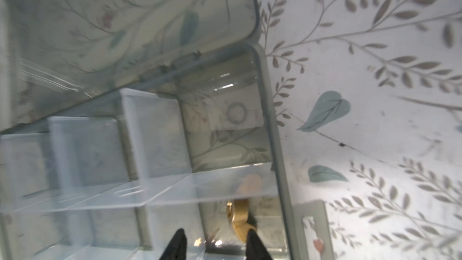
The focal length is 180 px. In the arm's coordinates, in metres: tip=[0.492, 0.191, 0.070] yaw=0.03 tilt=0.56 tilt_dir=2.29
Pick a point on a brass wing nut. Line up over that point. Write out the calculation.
Brass wing nut: at (239, 218)
Where the gripper would land: (234, 207)
Error right in the picture ≈ 0.004 m
Error up in the picture ≈ -0.008 m
Picture right, in the arm's axes = (cos(yaw), sin(yaw)) = (cos(0.03), sin(0.03)) = (1.000, 0.030)
Picture up, in the arm's axes = (-sin(yaw), cos(yaw)) = (-0.030, 1.000)
Move = error right · picture right + error up · picture up = 0.004 · (1.000, 0.030) + (-0.008) · (-0.030, 1.000) = (0.004, -0.008) m
Target = tip + move = (0.492, 0.191) + (0.004, -0.008) = (0.496, 0.183) m
Distance to move = √(0.004² + (-0.008)²) = 0.009 m
Already lined up (within 0.02 m)? 0.009 < 0.02, so yes
